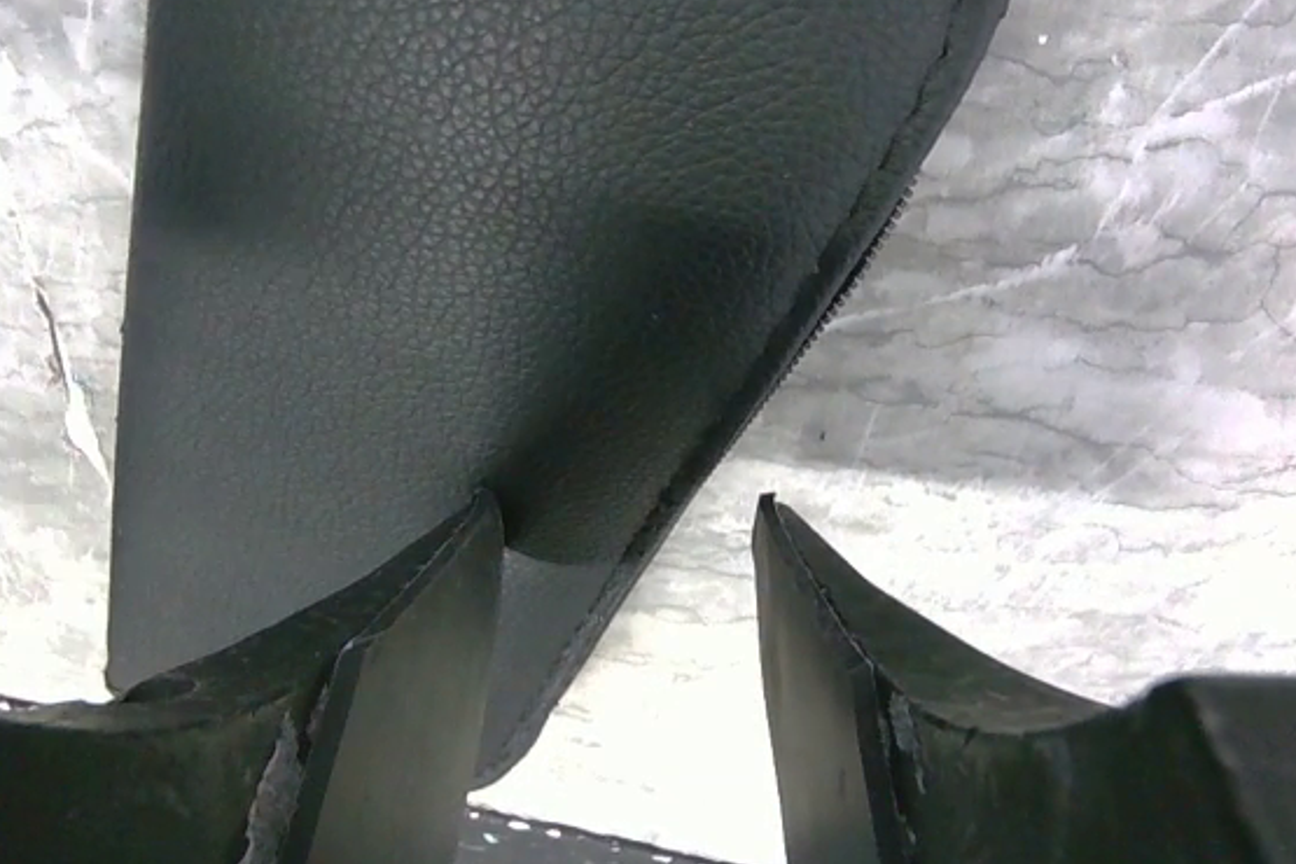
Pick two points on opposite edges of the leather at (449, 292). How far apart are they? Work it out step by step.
Real span ≈ 10.0 cm
Opposite edges: (129, 269), (818, 320)
Span in the image = sqrt((818 - 129)^2 + (320 - 269)^2) = 691 px
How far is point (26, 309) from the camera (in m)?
0.175
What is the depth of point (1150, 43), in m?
0.116
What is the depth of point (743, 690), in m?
0.207
